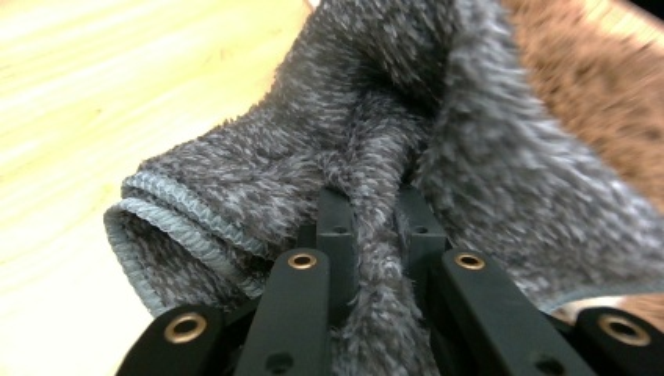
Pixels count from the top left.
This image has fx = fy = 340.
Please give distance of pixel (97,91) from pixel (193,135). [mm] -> Around 80 mm, point to point.
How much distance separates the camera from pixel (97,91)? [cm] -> 24.6 cm.
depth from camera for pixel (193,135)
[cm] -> 24.0 cm or so.
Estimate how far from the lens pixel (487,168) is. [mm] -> The depth is 89 mm.
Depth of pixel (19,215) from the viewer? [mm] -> Estimated at 202 mm.
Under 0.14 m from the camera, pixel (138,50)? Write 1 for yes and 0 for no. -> 0
